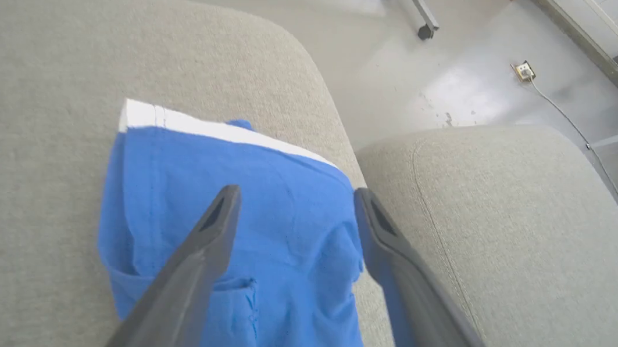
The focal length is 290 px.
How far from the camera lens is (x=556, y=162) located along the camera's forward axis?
513 mm

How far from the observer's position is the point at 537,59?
1.70 metres

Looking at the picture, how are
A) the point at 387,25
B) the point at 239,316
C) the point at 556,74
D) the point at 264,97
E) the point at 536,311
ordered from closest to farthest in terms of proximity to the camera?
the point at 239,316
the point at 264,97
the point at 536,311
the point at 387,25
the point at 556,74

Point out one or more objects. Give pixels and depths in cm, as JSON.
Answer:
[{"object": "garment", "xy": [186, 162], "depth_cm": 15.0}]

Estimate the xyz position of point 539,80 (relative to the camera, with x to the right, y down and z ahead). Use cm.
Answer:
(121.1, -48.9, 156.6)

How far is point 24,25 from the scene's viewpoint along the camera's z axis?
0.578ft

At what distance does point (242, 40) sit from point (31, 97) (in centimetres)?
18.1

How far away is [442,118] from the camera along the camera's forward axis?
1019 mm

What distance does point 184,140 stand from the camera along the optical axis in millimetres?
152

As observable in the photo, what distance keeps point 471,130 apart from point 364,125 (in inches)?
14.53

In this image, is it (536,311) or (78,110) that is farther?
(536,311)

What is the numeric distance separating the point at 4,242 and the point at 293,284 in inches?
5.85

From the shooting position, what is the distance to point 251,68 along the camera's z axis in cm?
26.6

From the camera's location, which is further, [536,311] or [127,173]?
[536,311]

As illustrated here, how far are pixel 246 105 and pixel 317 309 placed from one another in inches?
6.59

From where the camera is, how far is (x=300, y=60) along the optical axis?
1.043 ft

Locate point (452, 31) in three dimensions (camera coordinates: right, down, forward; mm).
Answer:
(648, -644, 1326)

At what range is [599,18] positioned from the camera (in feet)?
7.01
